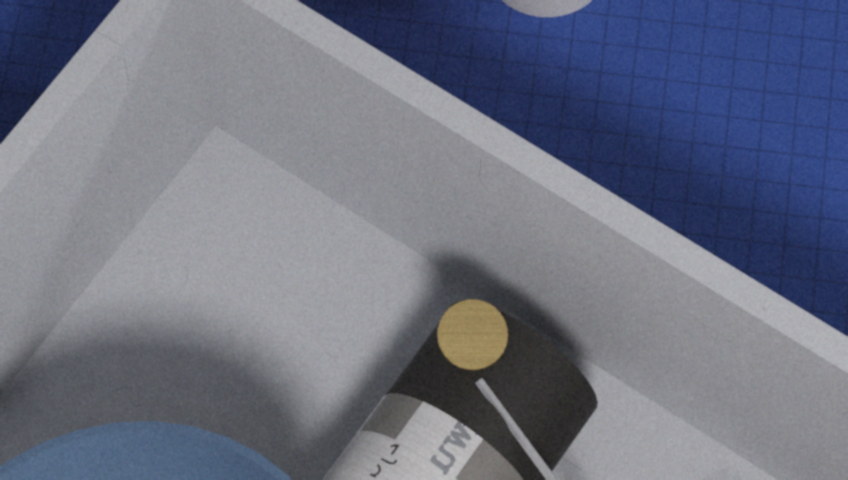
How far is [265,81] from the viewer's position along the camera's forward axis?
0.913 meters

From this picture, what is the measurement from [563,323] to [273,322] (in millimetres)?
103

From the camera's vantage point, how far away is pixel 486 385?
34.34 inches

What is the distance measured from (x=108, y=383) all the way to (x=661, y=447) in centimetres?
19.3

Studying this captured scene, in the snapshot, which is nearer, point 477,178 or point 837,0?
point 477,178

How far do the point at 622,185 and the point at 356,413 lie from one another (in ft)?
0.424

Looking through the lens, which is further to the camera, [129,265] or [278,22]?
[129,265]

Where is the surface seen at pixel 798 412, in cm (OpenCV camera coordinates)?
(12.0, 5.5, 86.2)

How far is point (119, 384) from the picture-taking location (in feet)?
3.083

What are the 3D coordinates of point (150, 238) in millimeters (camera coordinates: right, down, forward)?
(-97, -1, 962)

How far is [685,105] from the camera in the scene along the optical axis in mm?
984

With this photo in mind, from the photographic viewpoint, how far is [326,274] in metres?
0.955

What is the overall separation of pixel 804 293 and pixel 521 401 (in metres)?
0.134

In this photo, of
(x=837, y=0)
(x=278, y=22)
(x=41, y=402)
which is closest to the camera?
(x=278, y=22)

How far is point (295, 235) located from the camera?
962 mm

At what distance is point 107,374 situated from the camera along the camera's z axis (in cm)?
94.1

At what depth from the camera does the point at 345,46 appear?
86.0 cm

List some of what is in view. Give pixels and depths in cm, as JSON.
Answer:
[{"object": "coin", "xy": [472, 334], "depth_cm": 87.6}]
